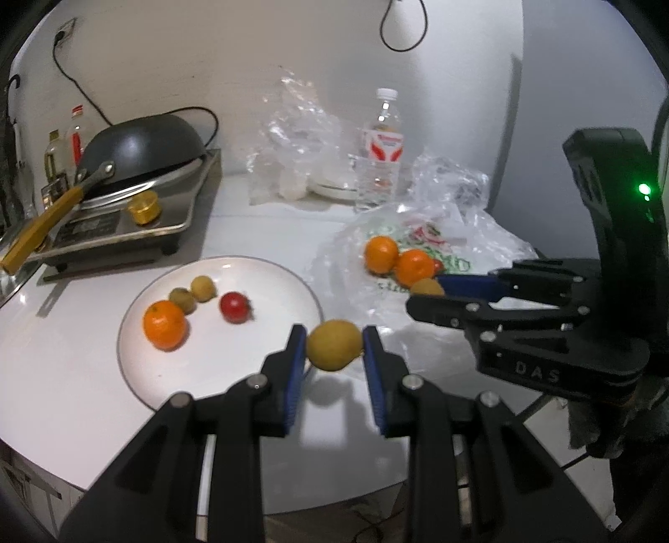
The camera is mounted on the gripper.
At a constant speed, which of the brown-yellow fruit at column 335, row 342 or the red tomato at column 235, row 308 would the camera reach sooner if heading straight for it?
The brown-yellow fruit.
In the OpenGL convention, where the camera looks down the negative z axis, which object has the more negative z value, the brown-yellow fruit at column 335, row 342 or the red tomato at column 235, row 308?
The red tomato.
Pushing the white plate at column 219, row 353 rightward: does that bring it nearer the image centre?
Yes.
